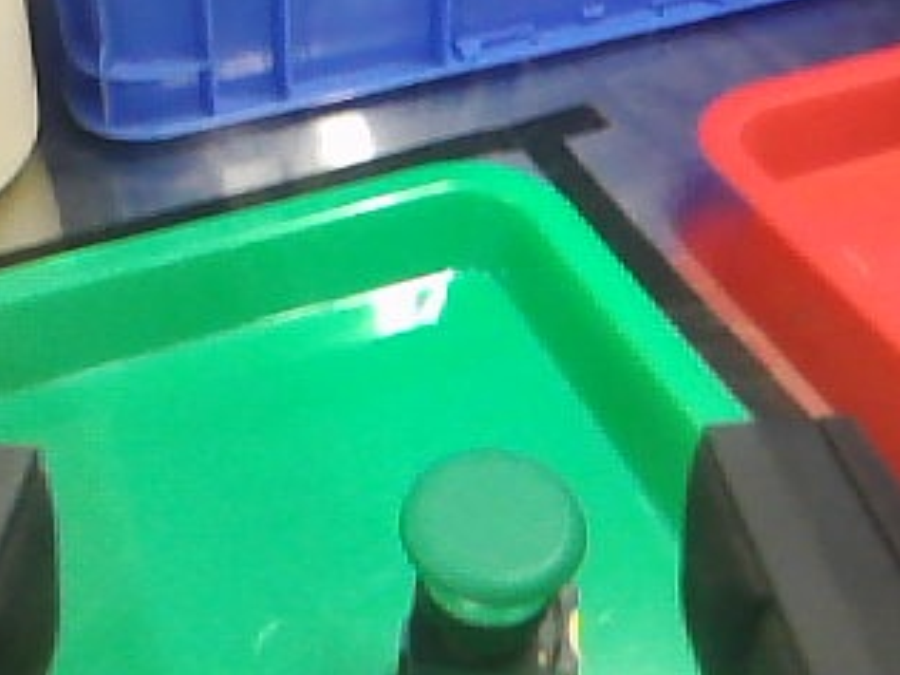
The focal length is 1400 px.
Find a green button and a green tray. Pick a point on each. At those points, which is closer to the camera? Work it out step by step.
Green button: at (494, 522), depth ≈ 28.2 cm
Green tray: at (234, 385), depth ≈ 41.1 cm
Depths: 28.2 < 41.1
Answer: green button
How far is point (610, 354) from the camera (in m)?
0.40
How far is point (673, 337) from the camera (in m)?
0.39
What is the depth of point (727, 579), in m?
0.10
